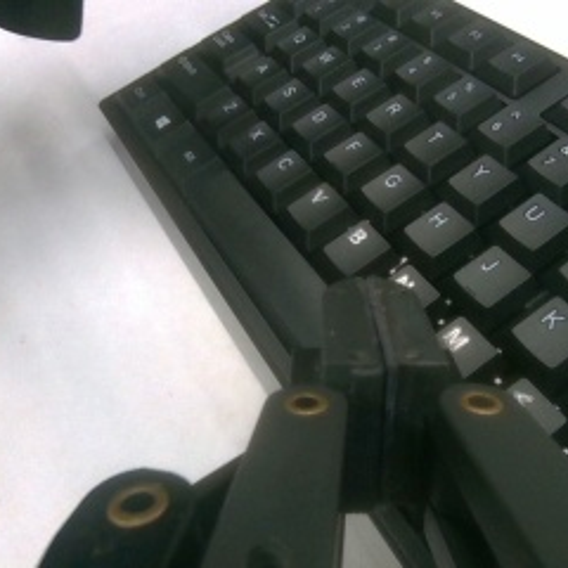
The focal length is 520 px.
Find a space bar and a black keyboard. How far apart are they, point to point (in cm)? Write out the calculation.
Space bar: pixel (282, 285), depth ≈ 13.5 cm
Black keyboard: pixel (365, 138), depth ≈ 15.4 cm
Gap in the image plane ≈ 5.0 cm
Depth gap = 15.4 − 13.5 = 1.9 cm
Total distance = √(gap in the image plane² + depth gap²) = √(5.0² + 1.9²) = 5.3 cm
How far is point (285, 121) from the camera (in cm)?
17.0
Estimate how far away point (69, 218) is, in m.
0.19
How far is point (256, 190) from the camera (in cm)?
15.9
